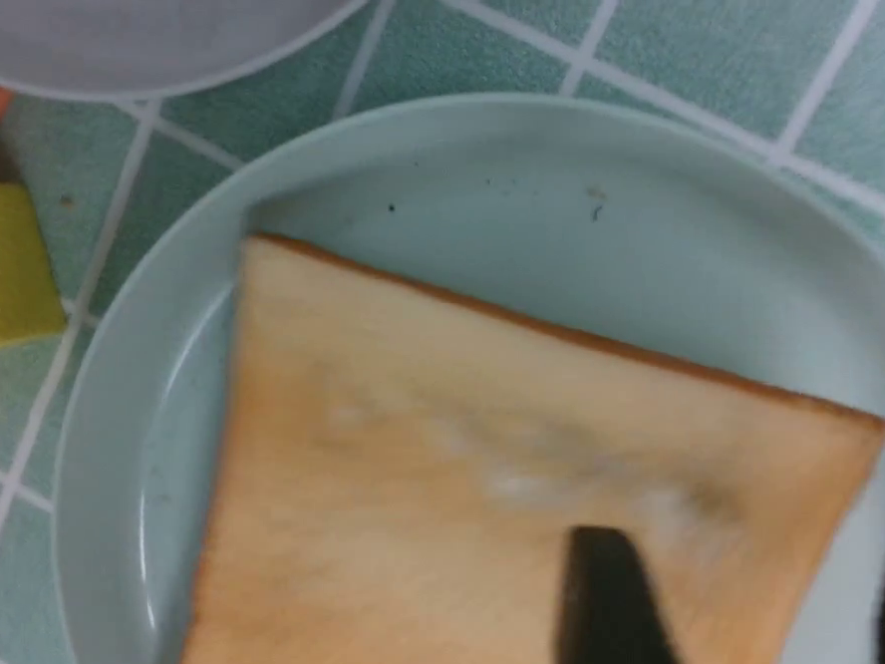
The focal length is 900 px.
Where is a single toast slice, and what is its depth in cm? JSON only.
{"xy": [463, 479], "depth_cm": 16.6}
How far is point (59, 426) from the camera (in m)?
0.223
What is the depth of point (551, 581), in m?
0.165
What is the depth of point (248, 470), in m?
0.183
